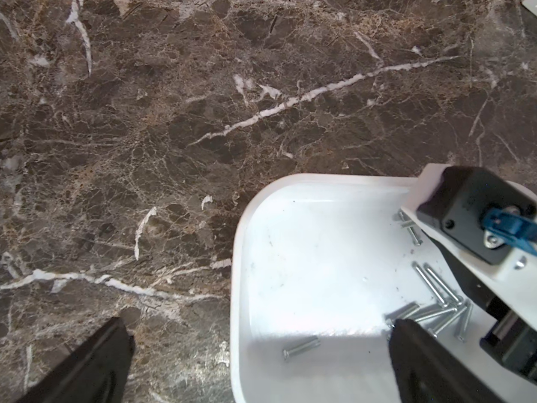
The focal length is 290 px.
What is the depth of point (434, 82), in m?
0.285
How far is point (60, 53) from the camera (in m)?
0.238
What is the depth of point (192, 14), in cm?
25.6
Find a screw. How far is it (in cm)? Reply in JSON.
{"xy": [311, 343], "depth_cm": 24.5}
